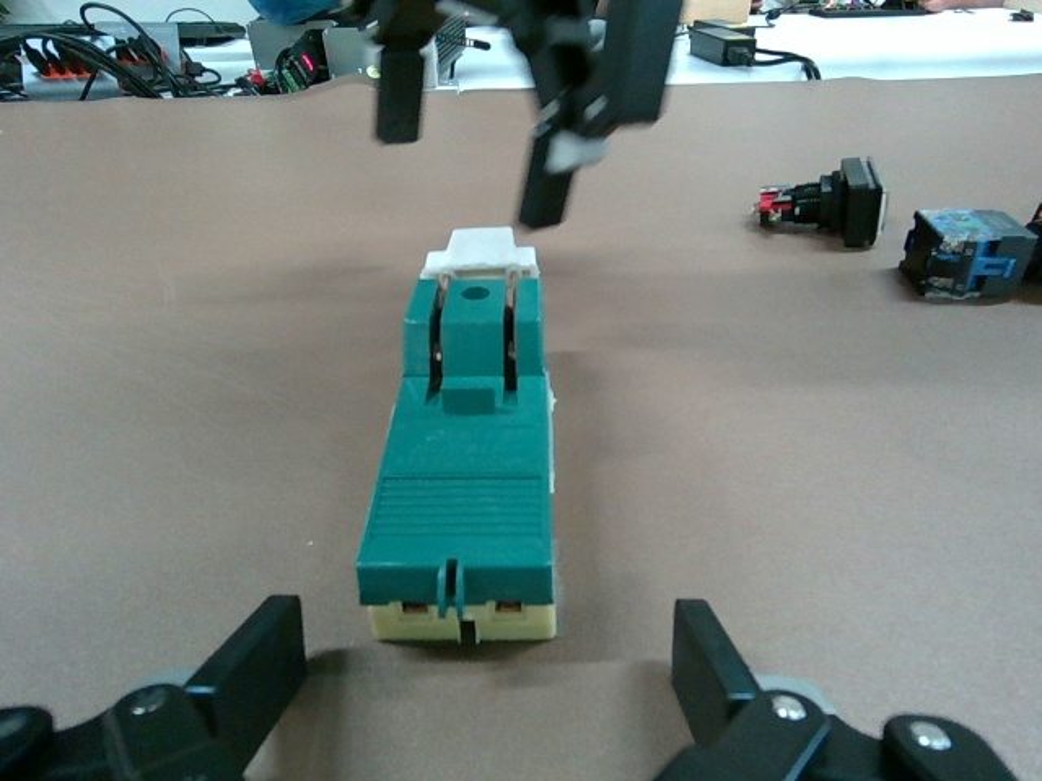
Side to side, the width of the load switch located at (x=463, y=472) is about 4.3 cm.
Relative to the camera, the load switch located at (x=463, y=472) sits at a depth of 15.6 cm.
